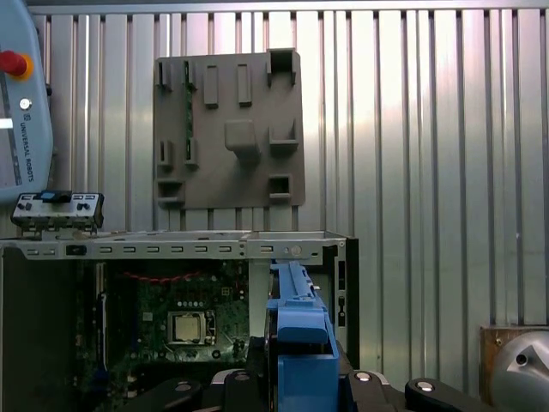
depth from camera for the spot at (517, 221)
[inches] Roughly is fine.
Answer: 19 inches.
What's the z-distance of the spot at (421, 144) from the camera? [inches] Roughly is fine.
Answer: 19 inches.
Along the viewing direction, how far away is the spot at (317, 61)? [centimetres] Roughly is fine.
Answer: 48 centimetres.
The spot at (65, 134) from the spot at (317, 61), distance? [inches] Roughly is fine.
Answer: 15 inches.
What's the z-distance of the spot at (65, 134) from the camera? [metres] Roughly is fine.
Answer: 0.48 metres.
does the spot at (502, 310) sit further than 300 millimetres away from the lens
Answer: Yes.
